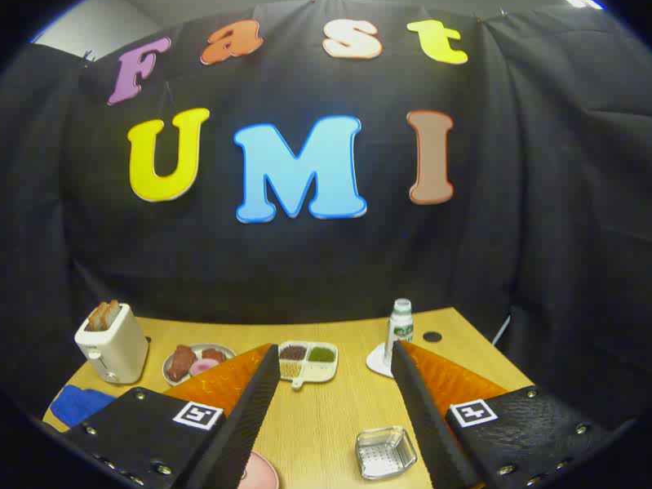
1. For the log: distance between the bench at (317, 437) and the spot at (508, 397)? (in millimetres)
413 millimetres.
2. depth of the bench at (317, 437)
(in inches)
13.0 inches.
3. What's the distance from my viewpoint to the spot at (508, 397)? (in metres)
0.062 metres.
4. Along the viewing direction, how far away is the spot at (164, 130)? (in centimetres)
59.8 centimetres.
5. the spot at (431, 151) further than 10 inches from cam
Yes.
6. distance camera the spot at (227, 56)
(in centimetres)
56.5 centimetres.
